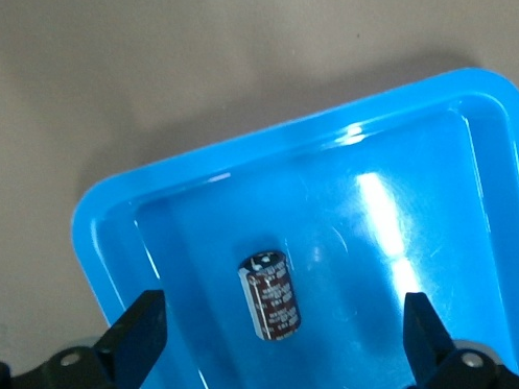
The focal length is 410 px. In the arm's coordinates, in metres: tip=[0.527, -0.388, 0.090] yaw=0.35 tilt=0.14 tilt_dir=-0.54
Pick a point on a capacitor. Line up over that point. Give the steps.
Capacitor: pixel (263, 271)
Where the gripper would land: (280, 229)
Offset right in the picture ~ -0.011 m
Offset up in the picture ~ -0.016 m
Picture right, in the arm's axes = (cos(yaw), sin(yaw)) = (cos(0.35), sin(0.35)) = (0.939, 0.343)
Picture up, in the arm's axes = (-sin(yaw), cos(yaw)) = (-0.343, 0.939)
Move = offset right * picture right + offset up * picture up = -0.011 * (0.939, 0.343) + (-0.016) * (-0.343, 0.939) = (-0.005, -0.019) m
New position = tip + move = (0.527, -0.388) + (-0.005, -0.019) = (0.522, -0.407) m
Distance to move = sqrt((-0.005)**2 + (-0.019)**2) = 0.01965 m
Lined up before the move (within 0.02 m)? 0.01965 < 0.02, so yes
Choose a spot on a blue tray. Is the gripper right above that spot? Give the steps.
Blue tray: pixel (396, 192)
Where the gripper would land: (280, 229)
Offset right in the picture ~ 0.074 m
Offset up in the picture ~ 0.022 m
Picture right, in the arm's axes = (cos(yaw), sin(yaw)) = (cos(0.35), sin(0.35)) = (0.939, 0.343)
Picture up, in the arm's axes = (-sin(yaw), cos(yaw)) = (-0.343, 0.939)
Move = offset right * picture right + offset up * picture up = 0.074 * (0.939, 0.343) + 0.022 * (-0.343, 0.939) = (0.062, 0.046) m
New position = tip + move = (0.527, -0.388) + (0.062, 0.046) = (0.589, -0.342) m
Distance to move = sqrt(0.062**2 + 0.046**2) = 0.077 m
Lined up (within 0.02 m)? 0.077 >= 0.02, so no
